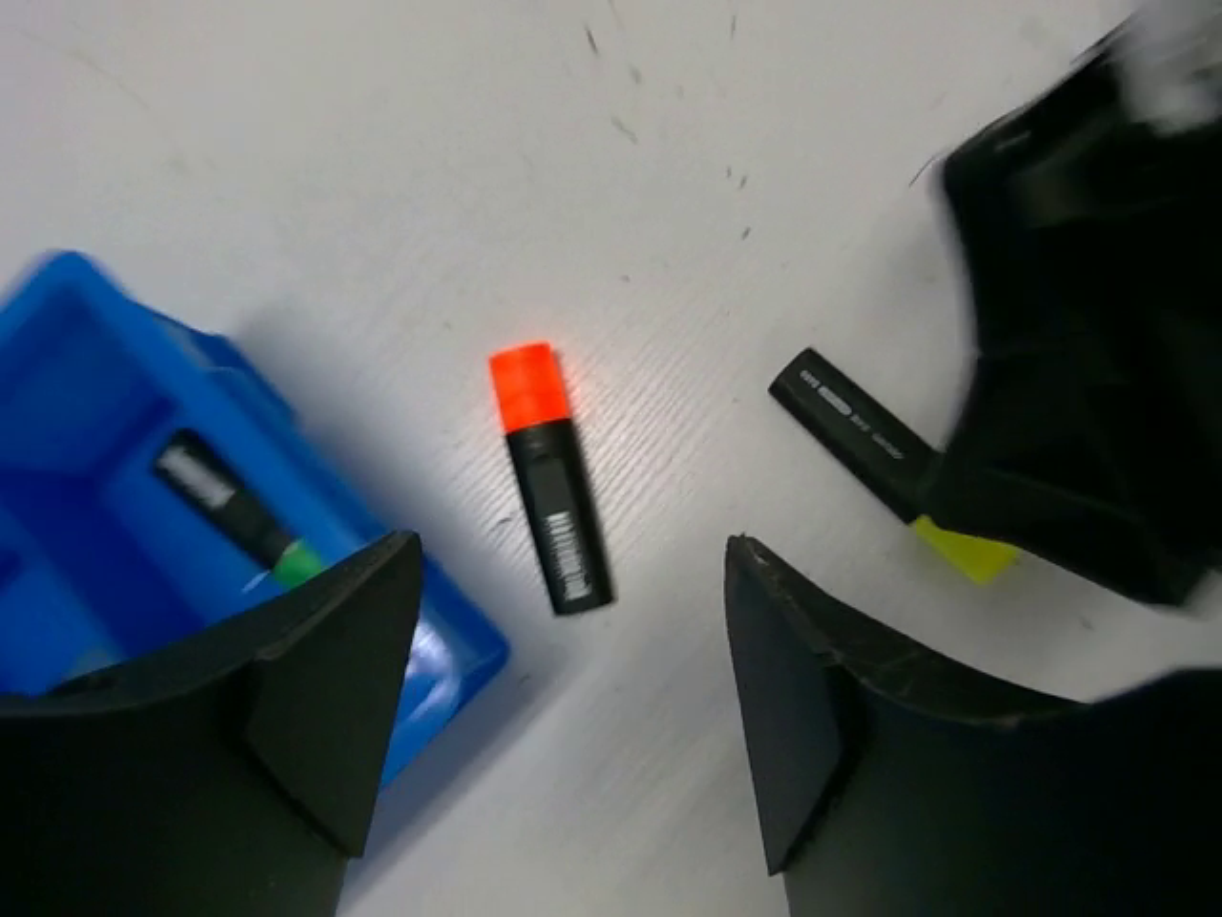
**Question:** depth from camera for the orange-capped highlighter
**Answer:** 0.287 m from the camera.

**Question:** Estimate the physical length of the orange-capped highlighter from the picture.
**Answer:** About 0.103 m, I think.

**Question:** Ignore everything else; how wide is the orange-capped highlighter?
**Answer:** Close to 0.025 m.

